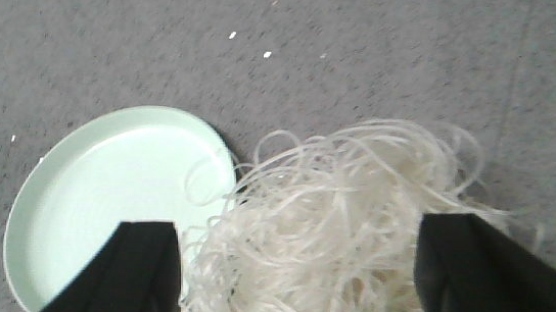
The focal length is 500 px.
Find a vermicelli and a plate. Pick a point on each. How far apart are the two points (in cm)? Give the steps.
Vermicelli: pixel (320, 242), depth ≈ 26.2 cm
Plate: pixel (106, 192), depth ≈ 41.6 cm
Gap in the image plane ≈ 16.6 cm
Depth gap = 41.6 − 26.2 = 15.4 cm
Straight-line distance = √(gap in the image plane² + depth gap²) = √(16.6² + 15.4²) = 22.6 cm
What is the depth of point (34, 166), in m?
0.450
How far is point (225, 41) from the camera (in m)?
0.487
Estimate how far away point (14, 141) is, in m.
0.471
